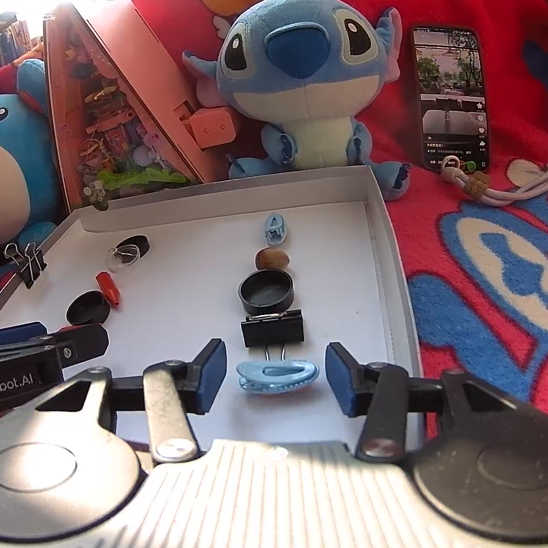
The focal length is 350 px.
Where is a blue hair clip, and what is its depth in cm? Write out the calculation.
Location: (277, 376)
Opposite edges: (238, 378), (318, 376)
Size in the image = sqrt((318 - 238)**2 + (378 - 376)**2) = 80 px
Actual size ~ 3.9 cm
Distance = focal length * actual size / size in the image = 350 * 3.9 / 80 = 17.1 cm
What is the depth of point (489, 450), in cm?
4.9
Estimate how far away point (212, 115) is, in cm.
29.5
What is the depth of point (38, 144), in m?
0.293
